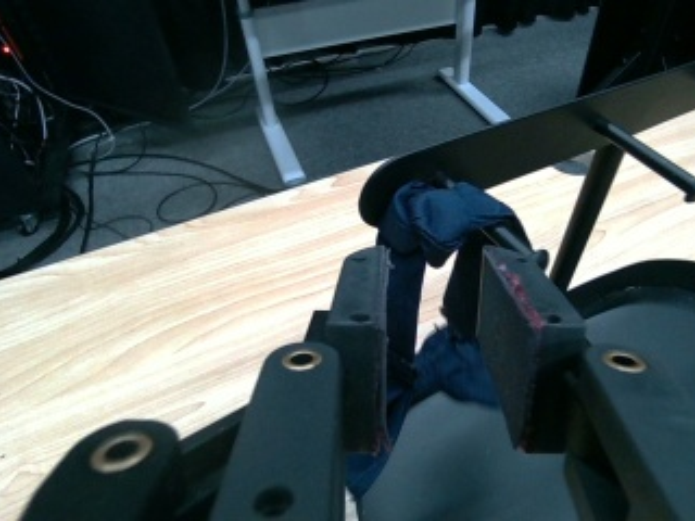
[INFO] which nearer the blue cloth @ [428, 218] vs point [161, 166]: The blue cloth @ [428, 218]
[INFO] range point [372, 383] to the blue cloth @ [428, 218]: 44 millimetres
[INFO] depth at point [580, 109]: 144 millimetres
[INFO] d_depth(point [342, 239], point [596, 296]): 75 millimetres
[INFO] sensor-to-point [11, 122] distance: 1417 millimetres
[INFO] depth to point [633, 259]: 346 millimetres
